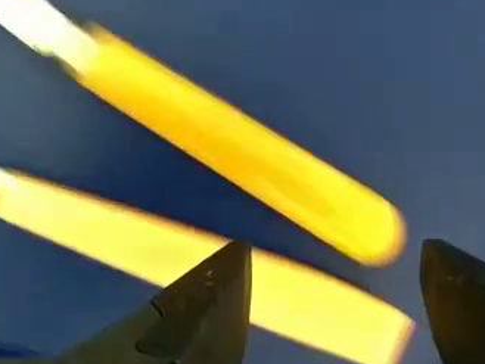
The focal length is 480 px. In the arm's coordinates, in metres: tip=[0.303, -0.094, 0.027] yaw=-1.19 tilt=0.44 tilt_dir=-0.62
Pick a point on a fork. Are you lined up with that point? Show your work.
Fork: at (215, 137)
Where the gripper would land: (288, 239)
Error right in the image ≈ -0.021 m
Error up in the image ≈ 0.030 m
Image right, in the arm's axes = (cos(yaw), sin(yaw)) = (cos(-1.19), sin(-1.19)) = (0.372, -0.928)
Image up, in the arm's axes = (-sin(yaw), cos(yaw)) = (0.928, 0.372)
Move = error right × image right + error up × image up = -0.021 × (0.372, -0.928) + 0.030 × (0.928, 0.372) = (0.020, 0.031) m
Goal = tip + move = (0.303, -0.094) + (0.020, 0.031) = (0.323, -0.063) m
Distance to move = √(0.020² + 0.031²) = 0.037 m
Lined up (within 0.02 m)? 0.037 ≥ 0.02, so no
